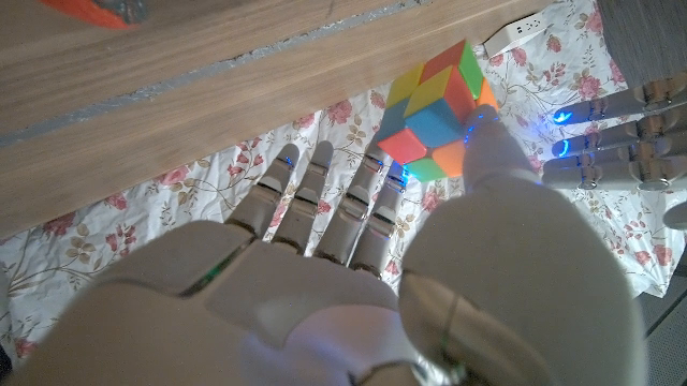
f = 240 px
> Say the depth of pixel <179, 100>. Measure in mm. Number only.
279
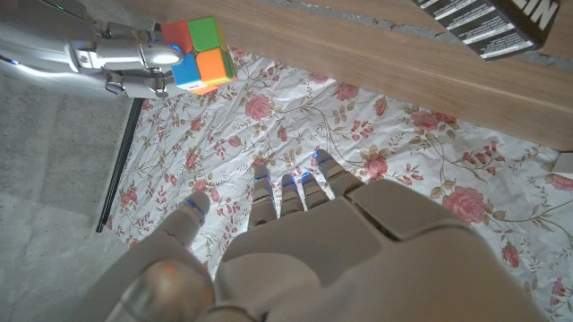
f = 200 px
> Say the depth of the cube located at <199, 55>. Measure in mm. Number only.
180
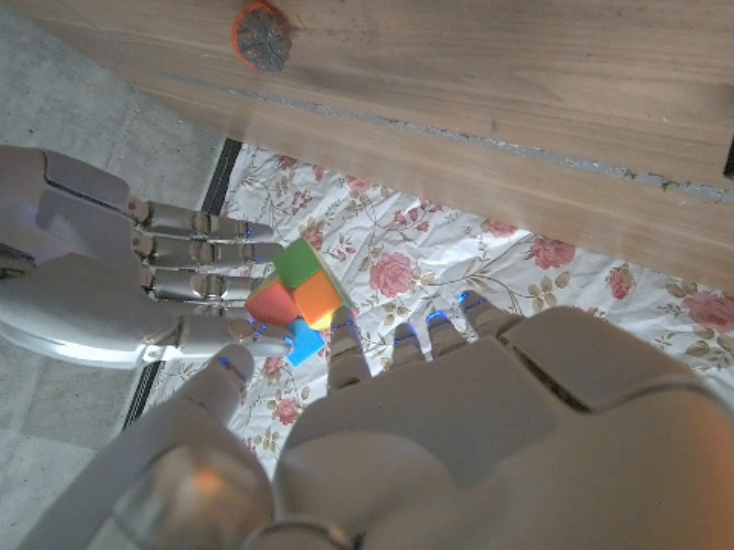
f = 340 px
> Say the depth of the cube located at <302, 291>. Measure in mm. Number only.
207
